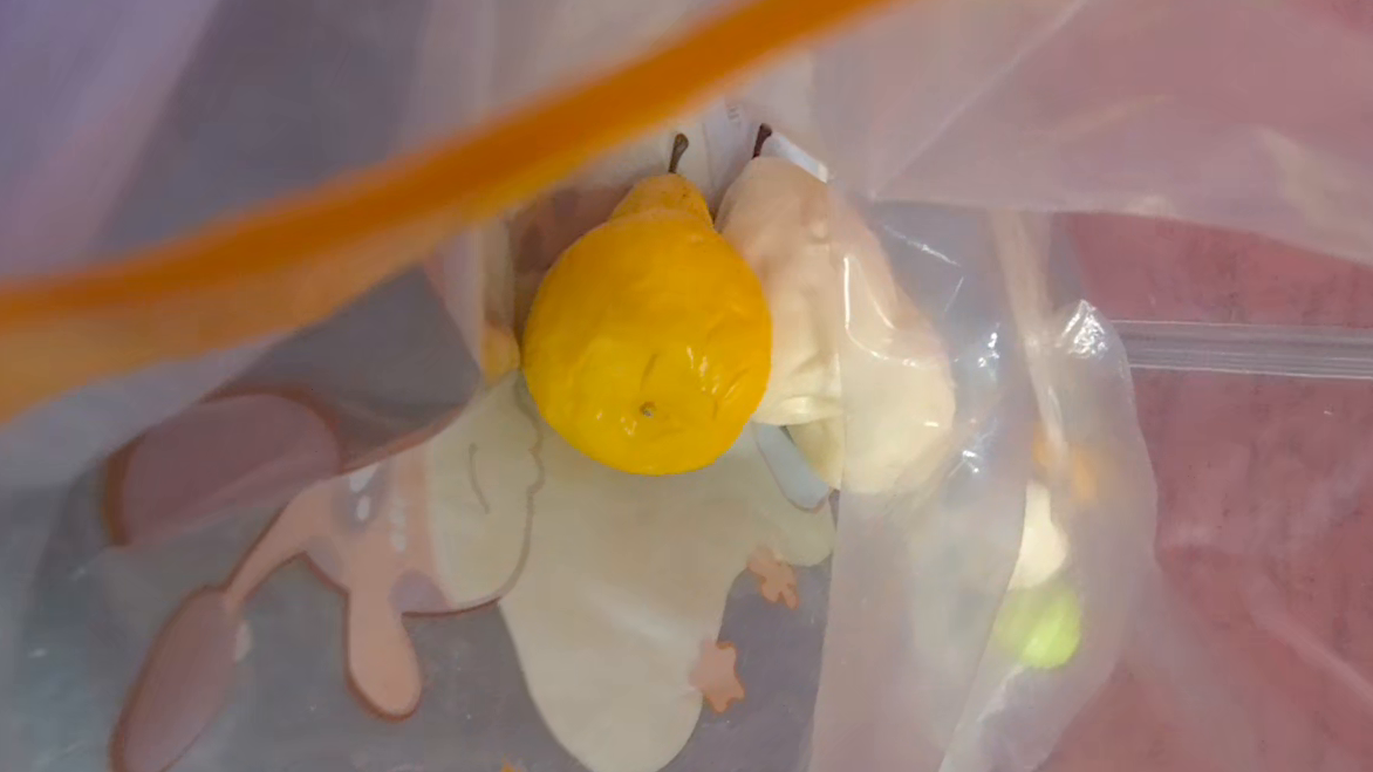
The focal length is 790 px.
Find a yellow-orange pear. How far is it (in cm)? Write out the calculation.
Pixel: (648, 341)
Endpoints: (561, 435), (741, 254)
Size in pixels = √((741 - 561)² + (435 - 254)²) = 255 px
Actual size ≈ 6.9 cm
Distance = focal length · actual size / size in pixels = 790 · 6.9 / 255 = 21.4 cm
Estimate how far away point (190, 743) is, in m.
0.174
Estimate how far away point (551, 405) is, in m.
0.218
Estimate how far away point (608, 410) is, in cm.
21.5
